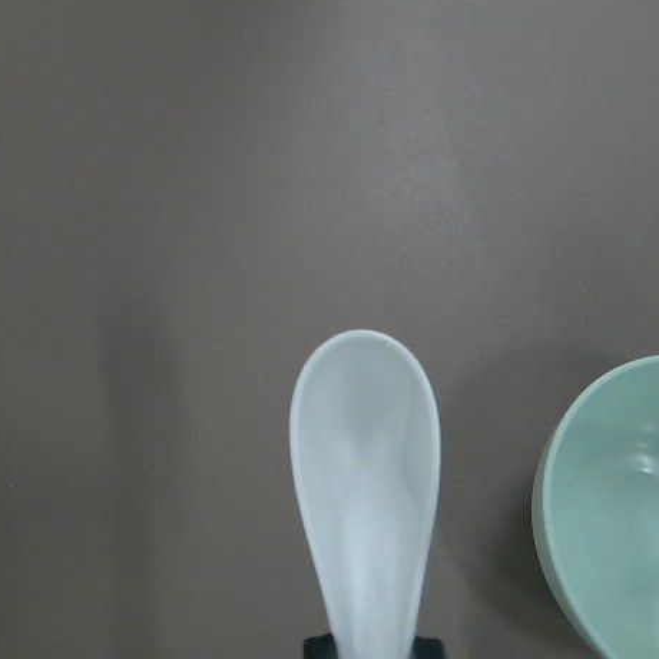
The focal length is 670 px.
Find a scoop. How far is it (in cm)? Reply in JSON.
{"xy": [363, 421], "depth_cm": 19.0}
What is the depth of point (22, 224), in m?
0.33
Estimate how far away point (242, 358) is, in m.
0.32
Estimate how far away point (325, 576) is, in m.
0.17
